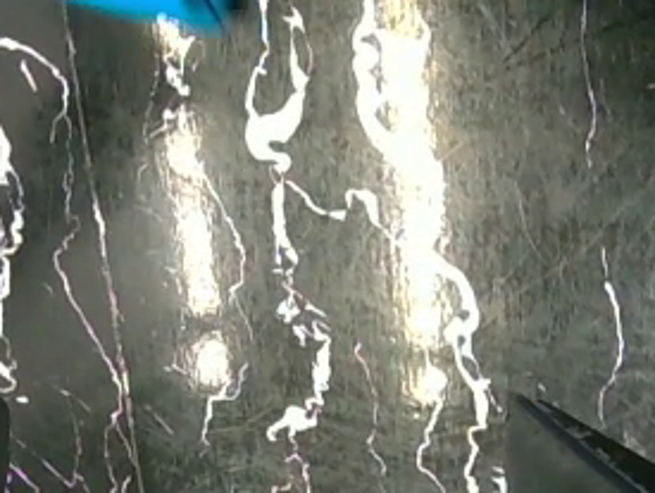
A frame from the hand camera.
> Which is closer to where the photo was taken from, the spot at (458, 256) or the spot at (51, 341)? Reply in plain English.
Of the spot at (51, 341) and the spot at (458, 256), the one nearer the lens is the spot at (458, 256).
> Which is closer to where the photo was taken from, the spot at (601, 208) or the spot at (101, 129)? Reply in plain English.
Of the spot at (101, 129) and the spot at (601, 208), the one nearer the lens is the spot at (601, 208).
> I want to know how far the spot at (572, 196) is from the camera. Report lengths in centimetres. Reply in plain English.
The distance between the lens and the spot at (572, 196) is 25.6 centimeters.
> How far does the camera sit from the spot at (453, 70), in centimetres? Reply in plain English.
Along the camera's viewing axis, the spot at (453, 70) is 25.9 centimeters out.
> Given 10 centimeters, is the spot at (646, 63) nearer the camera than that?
no
